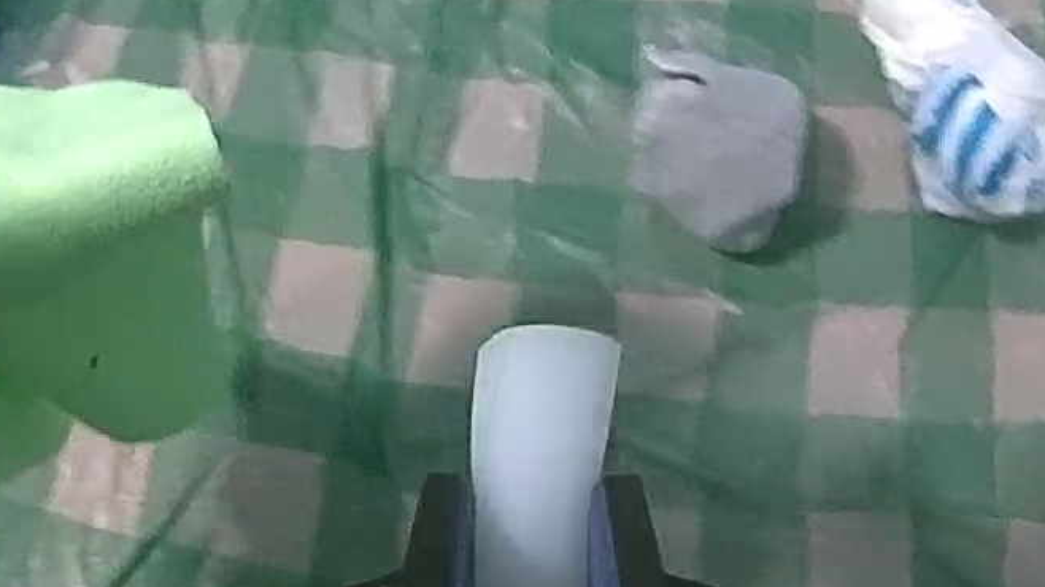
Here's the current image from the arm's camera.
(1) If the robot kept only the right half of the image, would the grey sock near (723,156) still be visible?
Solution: yes
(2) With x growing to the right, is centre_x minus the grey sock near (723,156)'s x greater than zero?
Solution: no
